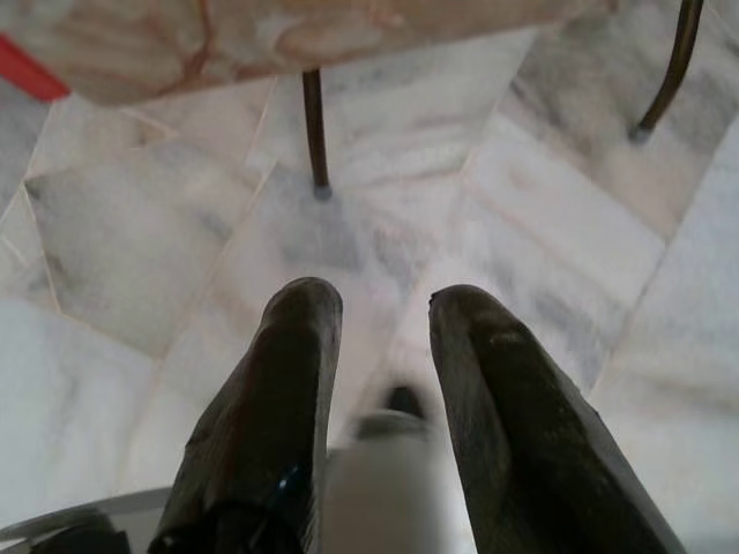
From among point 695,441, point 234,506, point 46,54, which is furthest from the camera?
point 695,441

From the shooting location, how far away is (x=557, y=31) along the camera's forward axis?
0.648 m

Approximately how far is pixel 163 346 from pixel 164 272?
0.343 ft

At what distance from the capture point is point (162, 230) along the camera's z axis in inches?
26.52

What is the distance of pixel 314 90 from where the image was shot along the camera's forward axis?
0.518m

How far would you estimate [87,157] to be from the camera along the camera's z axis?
0.697 meters

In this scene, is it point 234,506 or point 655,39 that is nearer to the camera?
point 234,506

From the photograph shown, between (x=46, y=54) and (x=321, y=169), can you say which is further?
(x=321, y=169)

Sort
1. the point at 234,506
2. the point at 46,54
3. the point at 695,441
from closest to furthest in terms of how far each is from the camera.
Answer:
the point at 234,506 < the point at 46,54 < the point at 695,441

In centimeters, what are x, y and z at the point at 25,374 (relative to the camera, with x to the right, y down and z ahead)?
(-49.0, 15.2, 67.4)

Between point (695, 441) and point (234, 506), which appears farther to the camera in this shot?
point (695, 441)

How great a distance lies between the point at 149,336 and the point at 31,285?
7.83 inches

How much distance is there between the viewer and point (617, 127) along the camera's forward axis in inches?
24.88

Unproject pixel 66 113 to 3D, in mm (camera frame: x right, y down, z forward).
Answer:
(-454, -237, 708)

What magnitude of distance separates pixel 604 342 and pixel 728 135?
1.062 feet

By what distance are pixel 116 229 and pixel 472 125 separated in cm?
53.4

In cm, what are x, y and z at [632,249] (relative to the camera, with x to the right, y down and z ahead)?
(35.9, -2.7, 62.2)

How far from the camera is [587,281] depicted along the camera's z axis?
2.046ft

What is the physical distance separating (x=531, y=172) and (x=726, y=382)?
0.371 metres

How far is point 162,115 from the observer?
2.263ft

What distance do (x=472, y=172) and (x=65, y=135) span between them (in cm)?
60.8

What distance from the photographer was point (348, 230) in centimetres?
65.0

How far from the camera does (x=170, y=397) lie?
0.651 metres
